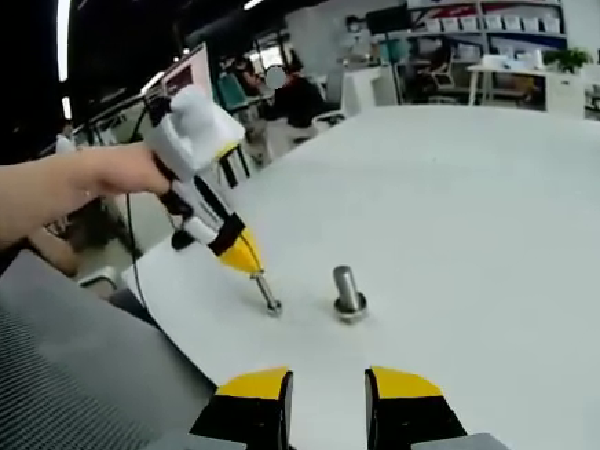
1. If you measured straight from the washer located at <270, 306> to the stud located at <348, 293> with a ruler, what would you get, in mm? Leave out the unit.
110
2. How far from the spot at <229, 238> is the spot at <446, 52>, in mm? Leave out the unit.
5703
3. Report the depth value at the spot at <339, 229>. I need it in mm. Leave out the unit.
470
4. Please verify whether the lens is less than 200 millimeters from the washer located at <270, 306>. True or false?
False
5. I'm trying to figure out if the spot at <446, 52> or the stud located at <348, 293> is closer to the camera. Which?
stud located at <348, 293>
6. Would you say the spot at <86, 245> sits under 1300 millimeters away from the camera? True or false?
False
